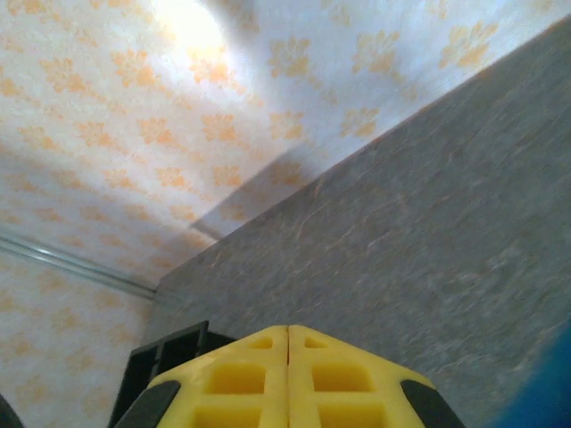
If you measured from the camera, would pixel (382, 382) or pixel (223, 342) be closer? pixel (382, 382)
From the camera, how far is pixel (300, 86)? around 16.5 inches
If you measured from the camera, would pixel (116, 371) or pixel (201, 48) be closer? pixel (201, 48)
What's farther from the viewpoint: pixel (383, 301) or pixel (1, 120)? pixel (1, 120)
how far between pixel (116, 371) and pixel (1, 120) around 22.8 inches
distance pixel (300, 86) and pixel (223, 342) around 13.1 inches
